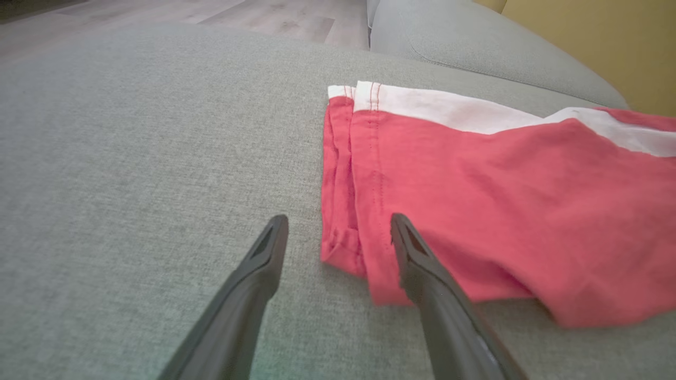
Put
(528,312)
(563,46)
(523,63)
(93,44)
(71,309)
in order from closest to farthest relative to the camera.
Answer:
(71,309) < (528,312) < (93,44) < (523,63) < (563,46)

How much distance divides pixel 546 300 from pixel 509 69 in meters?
0.58

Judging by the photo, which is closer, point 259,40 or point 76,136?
point 76,136

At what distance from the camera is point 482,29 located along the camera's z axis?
2.083 ft

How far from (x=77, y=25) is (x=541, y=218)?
1.96m

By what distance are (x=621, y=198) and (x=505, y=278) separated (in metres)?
0.09

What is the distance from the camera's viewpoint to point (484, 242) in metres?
0.11

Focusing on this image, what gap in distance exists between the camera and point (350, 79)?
0.771ft

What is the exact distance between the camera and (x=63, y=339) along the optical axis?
85mm

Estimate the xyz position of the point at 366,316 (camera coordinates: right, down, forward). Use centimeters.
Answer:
(1.1, 4.6, 10.3)

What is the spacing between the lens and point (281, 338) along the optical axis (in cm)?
9.5

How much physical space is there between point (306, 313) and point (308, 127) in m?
0.12

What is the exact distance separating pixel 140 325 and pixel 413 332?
4.06 inches

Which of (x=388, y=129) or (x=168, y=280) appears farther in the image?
(x=388, y=129)

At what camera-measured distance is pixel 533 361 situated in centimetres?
10.1

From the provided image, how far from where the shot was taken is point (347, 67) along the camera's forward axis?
25.7cm

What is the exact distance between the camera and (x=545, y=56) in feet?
1.89

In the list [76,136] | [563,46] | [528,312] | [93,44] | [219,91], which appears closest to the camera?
[528,312]

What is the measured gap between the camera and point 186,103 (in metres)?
0.17

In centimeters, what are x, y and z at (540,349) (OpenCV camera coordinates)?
(8.5, 6.3, 10.4)

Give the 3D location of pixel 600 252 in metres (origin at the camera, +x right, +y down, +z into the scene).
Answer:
(0.120, 0.023, 0.112)

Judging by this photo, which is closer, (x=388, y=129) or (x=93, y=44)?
(x=388, y=129)
